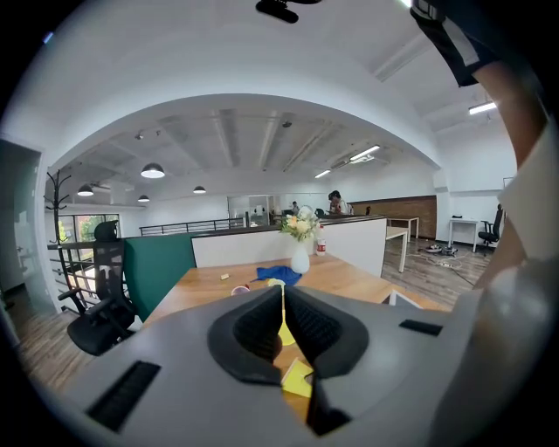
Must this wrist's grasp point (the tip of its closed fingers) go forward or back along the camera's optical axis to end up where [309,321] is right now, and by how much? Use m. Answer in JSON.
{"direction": "back", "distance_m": 0.039}

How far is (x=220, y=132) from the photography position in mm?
2823

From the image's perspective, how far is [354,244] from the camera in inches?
41.85

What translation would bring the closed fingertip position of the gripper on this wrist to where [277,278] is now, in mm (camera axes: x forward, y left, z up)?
(521, 21, -223)

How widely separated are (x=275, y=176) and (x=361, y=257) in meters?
5.193

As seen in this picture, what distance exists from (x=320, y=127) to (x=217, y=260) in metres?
3.748

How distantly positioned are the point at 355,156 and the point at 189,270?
5.109 meters

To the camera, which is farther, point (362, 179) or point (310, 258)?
point (362, 179)

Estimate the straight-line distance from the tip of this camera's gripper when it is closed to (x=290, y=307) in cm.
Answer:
2.1

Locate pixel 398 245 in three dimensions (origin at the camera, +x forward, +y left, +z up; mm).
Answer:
(2794, -3175, -610)

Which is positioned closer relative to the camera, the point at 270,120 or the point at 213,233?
the point at 213,233

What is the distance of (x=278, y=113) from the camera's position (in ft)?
7.968

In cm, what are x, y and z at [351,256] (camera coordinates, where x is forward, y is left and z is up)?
(106.5, -63.4, -29.5)

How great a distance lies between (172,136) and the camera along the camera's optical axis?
245.4 centimetres

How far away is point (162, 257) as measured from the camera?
74.9 centimetres

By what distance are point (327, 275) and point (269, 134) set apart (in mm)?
3706

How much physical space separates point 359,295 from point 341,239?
62.7cm

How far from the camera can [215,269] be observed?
2.528 ft

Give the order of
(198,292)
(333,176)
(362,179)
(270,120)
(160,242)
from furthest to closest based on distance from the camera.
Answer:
(333,176), (362,179), (270,120), (160,242), (198,292)

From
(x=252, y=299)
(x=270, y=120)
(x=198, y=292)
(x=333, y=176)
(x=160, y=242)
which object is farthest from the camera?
(x=333, y=176)

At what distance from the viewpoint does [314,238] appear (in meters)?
0.951

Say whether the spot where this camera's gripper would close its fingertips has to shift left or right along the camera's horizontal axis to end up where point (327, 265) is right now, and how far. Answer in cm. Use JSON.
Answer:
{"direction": "right", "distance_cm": 27.6}

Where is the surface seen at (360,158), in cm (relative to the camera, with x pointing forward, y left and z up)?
(383.5, -274.7, 221.4)

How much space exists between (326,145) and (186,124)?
392.5cm

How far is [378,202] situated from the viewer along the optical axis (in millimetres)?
4262

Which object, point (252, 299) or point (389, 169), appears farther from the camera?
point (389, 169)

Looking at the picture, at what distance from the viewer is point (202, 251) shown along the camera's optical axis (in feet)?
2.585
